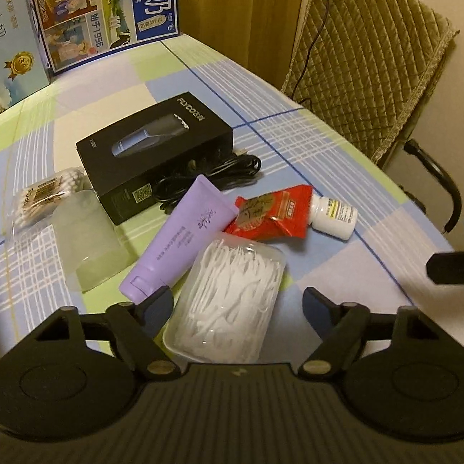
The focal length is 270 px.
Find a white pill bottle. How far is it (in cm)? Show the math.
Position in the image: (330, 216)
Opposite edges: (325, 233), (337, 200)
Size in the image = sqrt((337 - 325)**2 + (233 - 200)**2) = 35 px
Real size ~ 2.7 cm
Depth = focal length * real size / size in the image = 270 * 2.7 / 35 = 20.8 cm
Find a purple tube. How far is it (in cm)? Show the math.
Position in the image: (203, 213)
Opposite edges: (158, 232), (195, 258)
Size in the image = sqrt((195 - 158)**2 + (258 - 232)**2) = 45 px
Real size ~ 3.1 cm
Depth = focal length * real size / size in the image = 270 * 3.1 / 45 = 18.6 cm
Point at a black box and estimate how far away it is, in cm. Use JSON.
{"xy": [152, 144], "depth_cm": 20.0}
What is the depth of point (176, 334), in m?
0.142
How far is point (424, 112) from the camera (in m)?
0.530
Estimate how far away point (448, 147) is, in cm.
52.4
